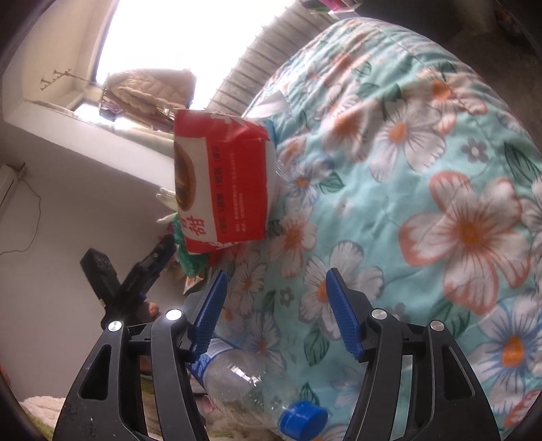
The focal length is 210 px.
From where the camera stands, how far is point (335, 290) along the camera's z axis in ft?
0.309

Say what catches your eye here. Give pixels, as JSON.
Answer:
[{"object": "bed", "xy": [440, 136]}]

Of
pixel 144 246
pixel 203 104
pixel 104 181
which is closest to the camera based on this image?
pixel 104 181

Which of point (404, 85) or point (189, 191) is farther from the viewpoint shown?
point (189, 191)

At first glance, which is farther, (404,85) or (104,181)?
(104,181)

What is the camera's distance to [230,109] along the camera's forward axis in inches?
84.56

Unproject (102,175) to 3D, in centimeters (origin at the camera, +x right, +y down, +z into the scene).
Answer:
(-116.8, -32.2, 100.3)

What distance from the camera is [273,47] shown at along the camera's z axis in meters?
1.522

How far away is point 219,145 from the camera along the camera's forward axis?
0.177m

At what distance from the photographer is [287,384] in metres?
0.118

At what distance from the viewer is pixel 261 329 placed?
0.518 feet

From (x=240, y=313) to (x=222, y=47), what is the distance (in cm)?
231.5

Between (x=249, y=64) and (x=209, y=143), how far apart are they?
2.182 metres

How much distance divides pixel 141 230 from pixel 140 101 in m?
1.161

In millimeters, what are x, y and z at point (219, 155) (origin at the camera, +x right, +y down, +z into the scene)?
(-53, -63, 181)

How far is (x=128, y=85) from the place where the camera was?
1226 millimetres

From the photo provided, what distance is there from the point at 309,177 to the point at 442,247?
0.376ft

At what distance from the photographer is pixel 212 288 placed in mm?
99
